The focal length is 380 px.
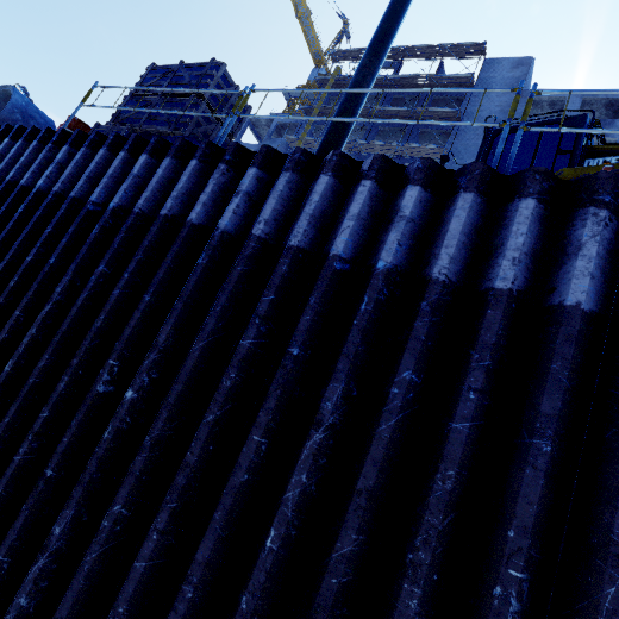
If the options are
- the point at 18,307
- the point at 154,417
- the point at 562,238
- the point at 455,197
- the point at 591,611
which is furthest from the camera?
the point at 18,307

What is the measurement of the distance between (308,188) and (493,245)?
2087 millimetres

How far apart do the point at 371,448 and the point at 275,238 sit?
93.9 inches

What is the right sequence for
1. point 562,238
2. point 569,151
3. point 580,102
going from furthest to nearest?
point 580,102 → point 569,151 → point 562,238

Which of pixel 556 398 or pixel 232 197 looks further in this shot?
pixel 232 197

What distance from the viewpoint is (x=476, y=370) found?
2858mm

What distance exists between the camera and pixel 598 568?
226cm

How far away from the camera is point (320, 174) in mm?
4159

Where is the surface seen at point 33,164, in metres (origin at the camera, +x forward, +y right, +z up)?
(6.51, -4.72, 2.49)

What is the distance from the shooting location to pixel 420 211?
361 centimetres

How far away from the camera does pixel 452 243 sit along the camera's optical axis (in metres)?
3.30

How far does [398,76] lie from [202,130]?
35.0 meters

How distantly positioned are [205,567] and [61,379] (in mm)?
2667

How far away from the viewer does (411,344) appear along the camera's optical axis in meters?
3.10

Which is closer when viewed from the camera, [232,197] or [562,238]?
[562,238]

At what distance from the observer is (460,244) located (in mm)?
3302

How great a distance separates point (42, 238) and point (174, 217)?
228cm

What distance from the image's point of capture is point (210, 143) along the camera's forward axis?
5.08m

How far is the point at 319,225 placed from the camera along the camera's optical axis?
400cm

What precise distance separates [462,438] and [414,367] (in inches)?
23.9

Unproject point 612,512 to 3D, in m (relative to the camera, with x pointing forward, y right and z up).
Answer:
(2.32, 1.83, -1.22)

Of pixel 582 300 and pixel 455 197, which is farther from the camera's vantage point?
pixel 455 197

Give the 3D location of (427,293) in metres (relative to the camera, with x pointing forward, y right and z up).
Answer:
(3.21, 1.00, 0.14)
